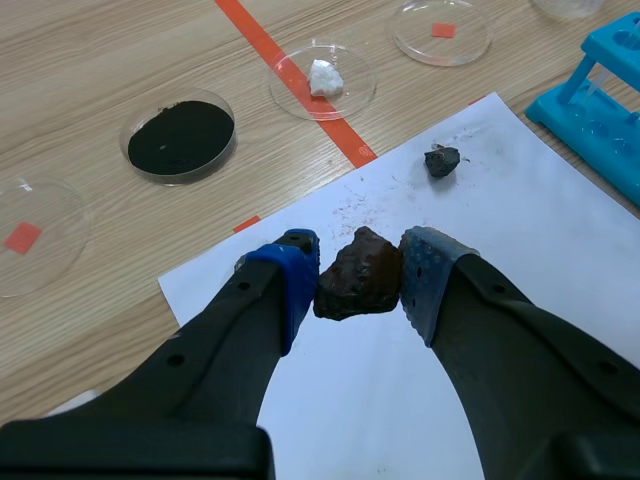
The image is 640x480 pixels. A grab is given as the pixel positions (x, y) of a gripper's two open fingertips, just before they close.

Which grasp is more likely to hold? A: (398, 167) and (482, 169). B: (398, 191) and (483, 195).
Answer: A

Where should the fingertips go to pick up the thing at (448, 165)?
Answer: [[407, 156], [468, 177]]

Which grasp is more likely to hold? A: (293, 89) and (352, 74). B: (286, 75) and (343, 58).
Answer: A

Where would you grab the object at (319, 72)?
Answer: [[297, 82], [355, 82]]

